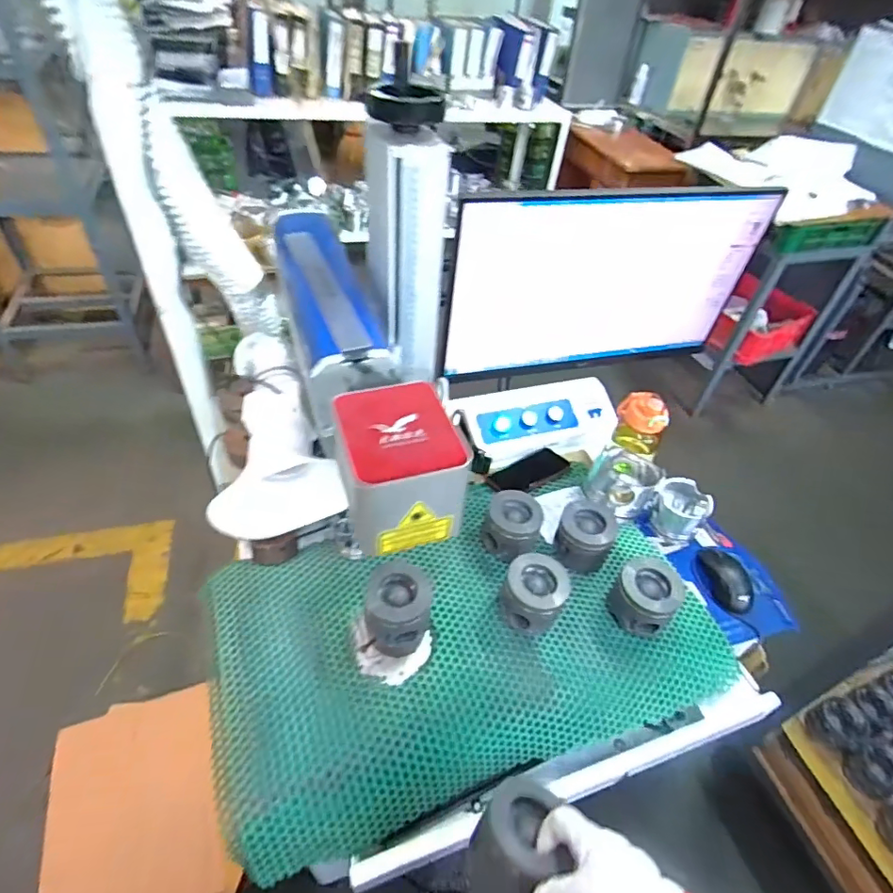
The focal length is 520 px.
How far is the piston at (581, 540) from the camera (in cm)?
83.8
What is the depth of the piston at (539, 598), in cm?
75.6
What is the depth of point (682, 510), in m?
0.915
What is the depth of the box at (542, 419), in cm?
109.8
